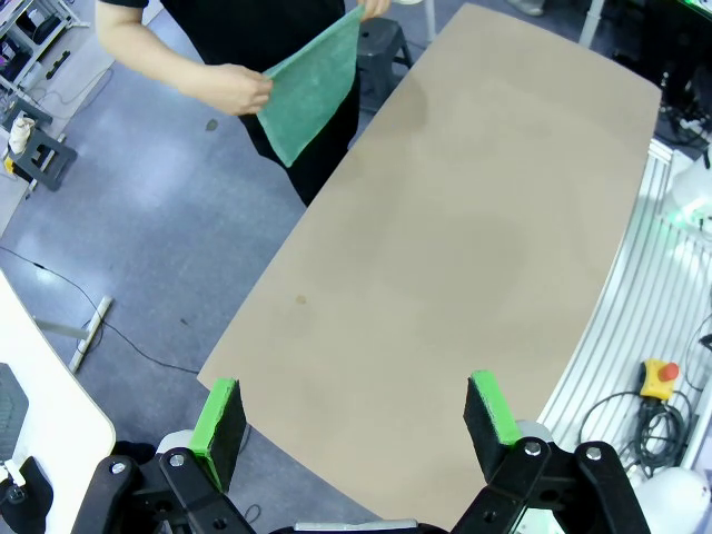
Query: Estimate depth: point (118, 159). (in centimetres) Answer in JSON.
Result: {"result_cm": 223.6}
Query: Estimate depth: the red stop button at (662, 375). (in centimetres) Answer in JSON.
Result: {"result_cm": 65.6}
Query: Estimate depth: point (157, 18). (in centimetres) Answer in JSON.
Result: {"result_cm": 271.9}
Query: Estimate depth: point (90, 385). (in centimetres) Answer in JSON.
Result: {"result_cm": 183.8}
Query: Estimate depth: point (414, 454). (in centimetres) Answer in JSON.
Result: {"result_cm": 66.4}
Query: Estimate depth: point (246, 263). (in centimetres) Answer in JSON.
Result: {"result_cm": 183.2}
